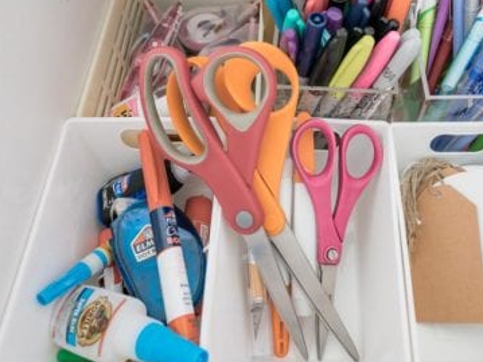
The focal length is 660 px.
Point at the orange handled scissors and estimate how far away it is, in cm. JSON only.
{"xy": [240, 164], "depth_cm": 37.9}
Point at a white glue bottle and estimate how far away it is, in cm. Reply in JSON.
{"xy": [119, 331], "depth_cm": 38.8}
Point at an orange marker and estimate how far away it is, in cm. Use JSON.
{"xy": [167, 244], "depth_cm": 41.6}
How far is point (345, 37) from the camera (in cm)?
41.8
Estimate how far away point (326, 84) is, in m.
0.456
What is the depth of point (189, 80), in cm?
35.2
